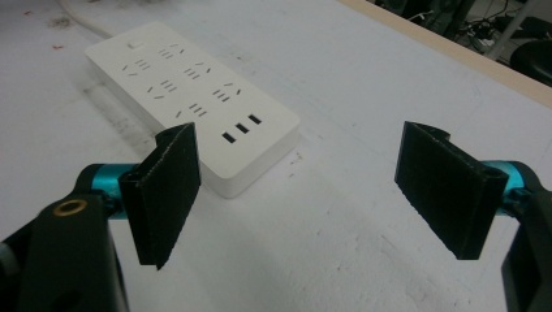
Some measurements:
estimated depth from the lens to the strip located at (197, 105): 9.4 in.
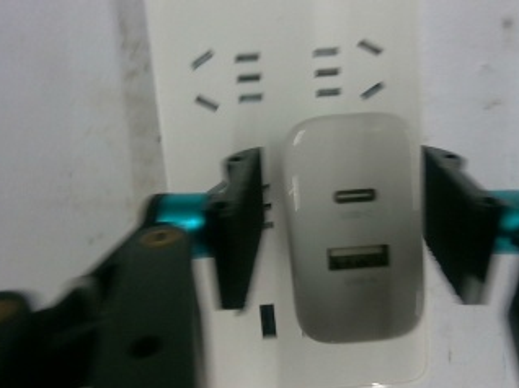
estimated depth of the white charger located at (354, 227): 3.7 in.
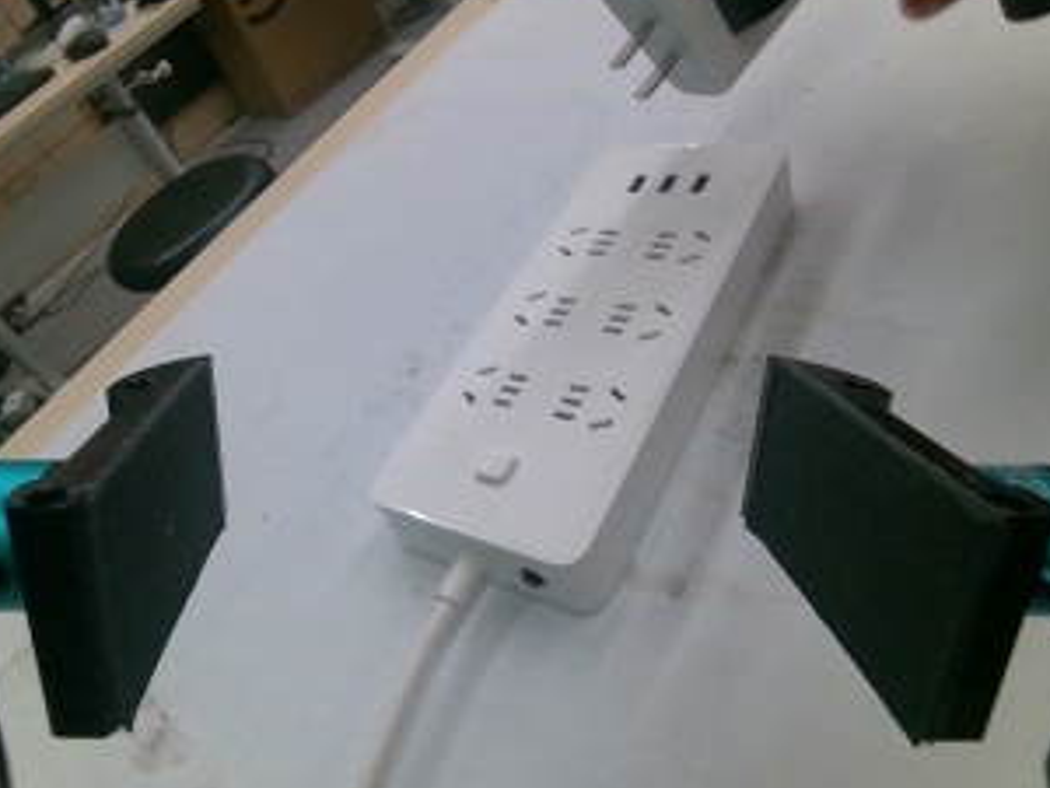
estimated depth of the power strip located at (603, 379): 10.5 in.
